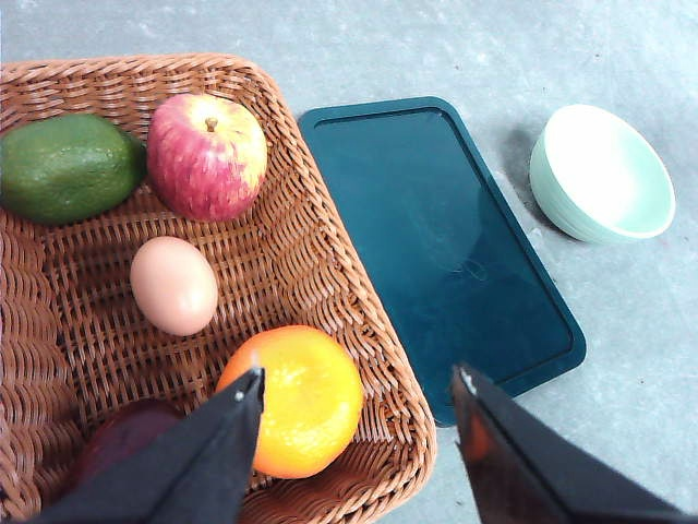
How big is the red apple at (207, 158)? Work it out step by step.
Actual size ~ 7.6 cm
Edge pixels: (207, 95), (207, 219)
Apparent size = 219 - 95 = 124 px
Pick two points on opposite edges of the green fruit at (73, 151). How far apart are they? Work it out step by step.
Actual size ~ 6.0 cm
Edge pixels: (73, 114), (73, 221)
Apparent size = 221 - 114 = 107 px
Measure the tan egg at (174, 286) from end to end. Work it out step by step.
Actual size ~ 5.8 cm
Edge pixels: (151, 241), (197, 331)
Apparent size = sqrt((197 - 151)**2 + (331 - 241)**2) = 101 px
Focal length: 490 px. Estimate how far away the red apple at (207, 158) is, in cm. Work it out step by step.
Depth = focal length * actual size / apparent size = 490 * 7.6 / 124 = 30.0 cm
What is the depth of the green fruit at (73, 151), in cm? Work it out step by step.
Depth = focal length * actual size / apparent size = 490 * 6.0 / 107 = 27.5 cm
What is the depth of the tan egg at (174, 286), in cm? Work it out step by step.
Depth = focal length * actual size / apparent size = 490 * 5.8 / 101 = 28.1 cm
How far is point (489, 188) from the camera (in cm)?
45.0
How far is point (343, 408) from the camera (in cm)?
25.3
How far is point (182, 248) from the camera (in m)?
0.286
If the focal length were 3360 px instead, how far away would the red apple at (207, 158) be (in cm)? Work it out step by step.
Depth = focal length * actual size / apparent size = 3360 * 7.6 / 124 = 205.9 cm
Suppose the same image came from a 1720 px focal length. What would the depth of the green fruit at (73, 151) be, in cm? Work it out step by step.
Depth = focal length * actual size / apparent size = 1720 * 6.0 / 107 = 96.4 cm
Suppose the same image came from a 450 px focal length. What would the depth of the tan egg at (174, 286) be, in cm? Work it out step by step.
Depth = focal length * actual size / apparent size = 450 * 5.8 / 101 = 25.8 cm
